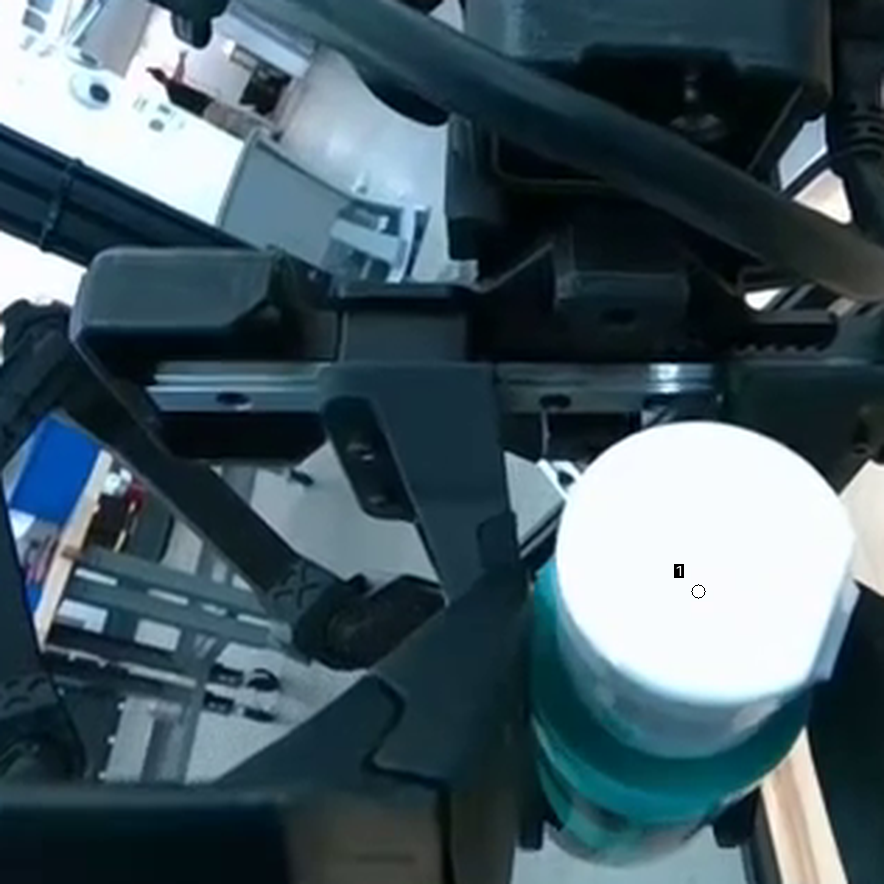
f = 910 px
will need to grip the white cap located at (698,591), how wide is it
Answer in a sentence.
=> Edge to edge, the white cap located at (698,591) spans 0.027 metres.
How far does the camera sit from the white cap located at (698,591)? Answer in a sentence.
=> The photo places the white cap located at (698,591) at a depth of 0.080 metres.
